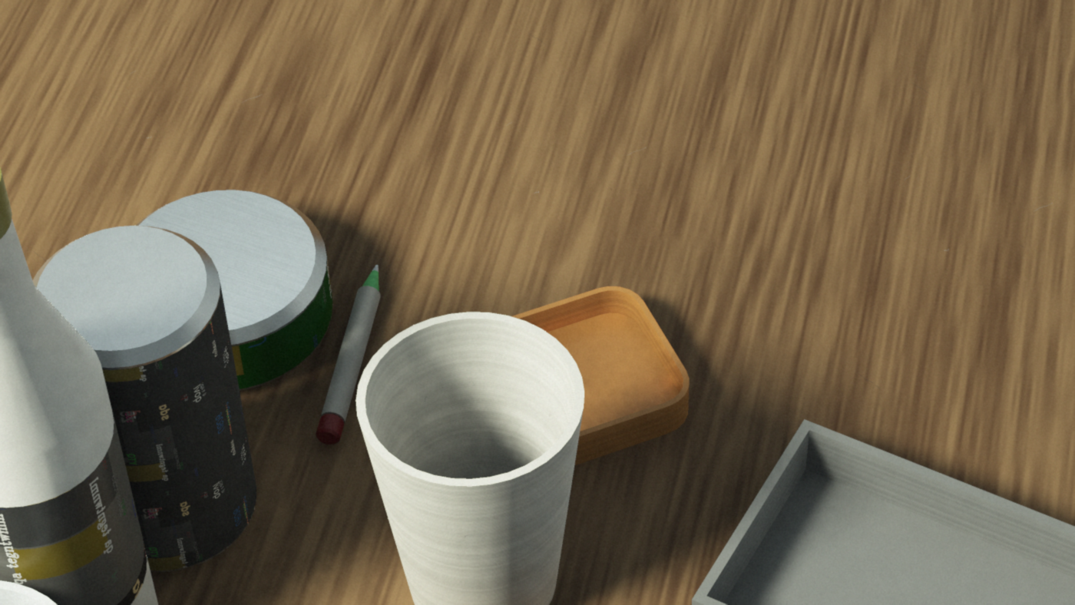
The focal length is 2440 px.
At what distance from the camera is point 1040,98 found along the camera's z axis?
1.058m

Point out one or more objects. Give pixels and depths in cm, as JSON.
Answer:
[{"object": "pen", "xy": [349, 361], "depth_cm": 95.3}, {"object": "cup", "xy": [472, 428], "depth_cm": 87.3}]

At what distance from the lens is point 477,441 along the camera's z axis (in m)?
0.877

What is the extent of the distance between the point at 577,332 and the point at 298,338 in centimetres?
11.1

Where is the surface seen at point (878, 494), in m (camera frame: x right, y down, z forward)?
(0.127, 0.071, 0.907)

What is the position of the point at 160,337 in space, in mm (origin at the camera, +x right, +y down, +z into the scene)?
(-125, 12, 812)

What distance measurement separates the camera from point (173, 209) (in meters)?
0.976

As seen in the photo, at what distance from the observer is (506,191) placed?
1.028 meters

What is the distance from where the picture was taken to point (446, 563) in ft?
2.731

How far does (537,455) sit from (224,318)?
12.2 cm

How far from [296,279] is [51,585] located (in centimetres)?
18.7

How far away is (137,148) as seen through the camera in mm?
1051

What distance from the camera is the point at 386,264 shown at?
100.1 cm

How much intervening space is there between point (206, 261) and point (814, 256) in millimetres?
278

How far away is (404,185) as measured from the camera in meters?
1.032

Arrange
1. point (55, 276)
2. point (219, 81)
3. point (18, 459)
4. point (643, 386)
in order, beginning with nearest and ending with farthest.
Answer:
point (18, 459) → point (55, 276) → point (643, 386) → point (219, 81)

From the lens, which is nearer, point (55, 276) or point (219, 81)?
point (55, 276)

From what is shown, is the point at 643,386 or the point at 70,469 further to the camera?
the point at 643,386
